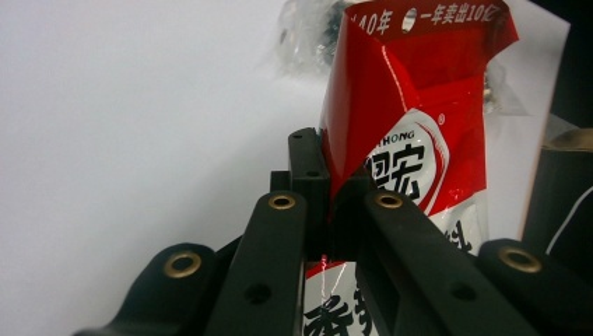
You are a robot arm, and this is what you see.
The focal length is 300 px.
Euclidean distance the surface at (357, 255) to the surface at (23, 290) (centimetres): 18.8
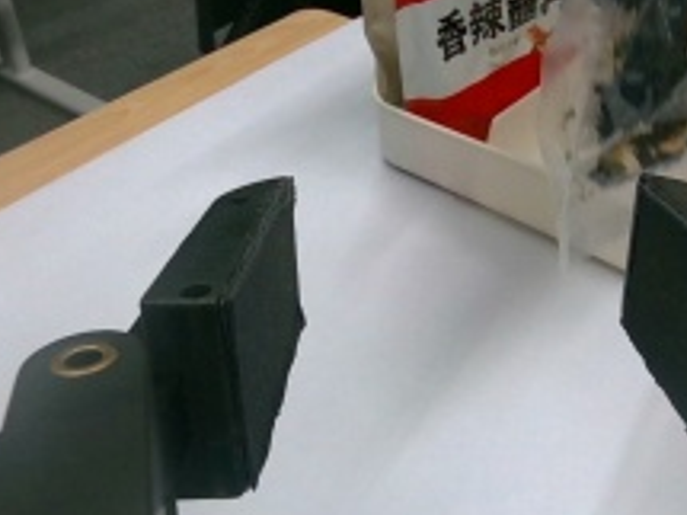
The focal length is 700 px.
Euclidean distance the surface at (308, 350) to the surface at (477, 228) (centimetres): 13.8
